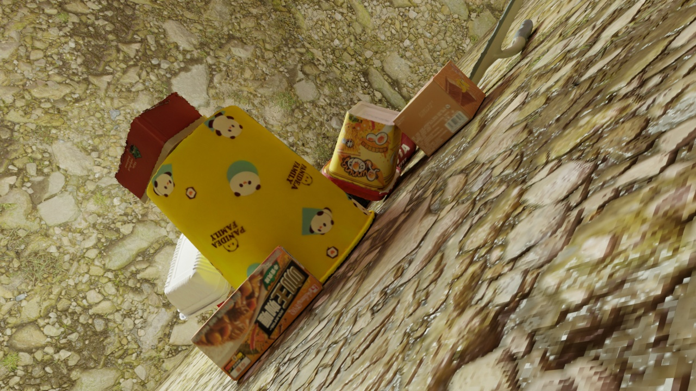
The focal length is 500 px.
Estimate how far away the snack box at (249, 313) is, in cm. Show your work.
Opposite edges: (303, 266), (213, 361)
Actual size: about 15.8 cm
Size in pixels = sqrt((303 - 213)^2 + (361 - 266)^2) = 131 px
Distance from the camera = focal length * actual size / size in pixels = 500 * 15.8 / 131 = 60.3 cm
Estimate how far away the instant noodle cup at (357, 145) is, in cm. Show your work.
Opposite edges: (388, 109), (350, 194)
Actual size: about 14.8 cm
Size in pixels = sqrt((388 - 350)^2 + (194 - 109)^2) = 93 px
Distance from the camera = focal length * actual size / size in pixels = 500 * 14.8 / 93 = 79.6 cm
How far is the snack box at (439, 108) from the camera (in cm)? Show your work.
Opposite edges: (470, 79), (411, 139)
Actual size: about 12.3 cm
Size in pixels = sqrt((470 - 411)^2 + (139 - 79)^2) = 84 px
Distance from the camera = focal length * actual size / size in pixels = 500 * 12.3 / 84 = 73.2 cm
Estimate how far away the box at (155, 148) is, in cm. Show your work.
Opposite edges: (185, 98), (122, 186)
Actual size: about 15.3 cm
Size in pixels = sqrt((185 - 122)^2 + (186 - 98)^2) = 108 px
Distance from the camera = focal length * actual size / size in pixels = 500 * 15.3 / 108 = 70.8 cm
